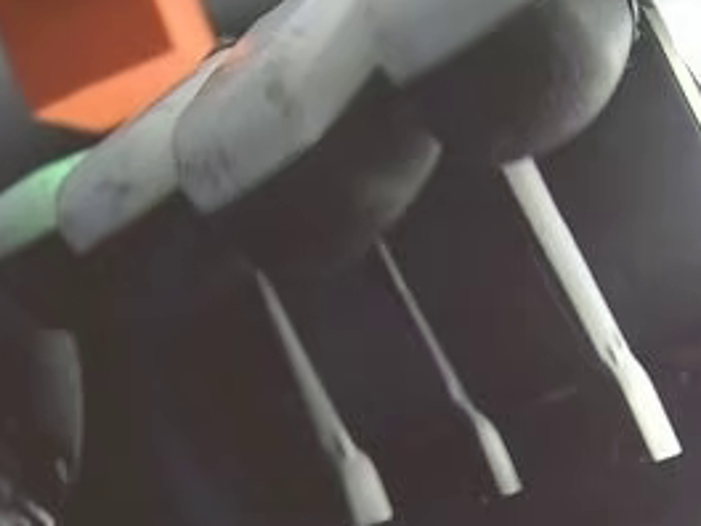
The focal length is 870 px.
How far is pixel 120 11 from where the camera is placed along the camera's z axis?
0.305 m

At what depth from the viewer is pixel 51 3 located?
1.006 feet

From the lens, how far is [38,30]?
30.9cm

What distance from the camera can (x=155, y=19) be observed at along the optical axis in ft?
1.000
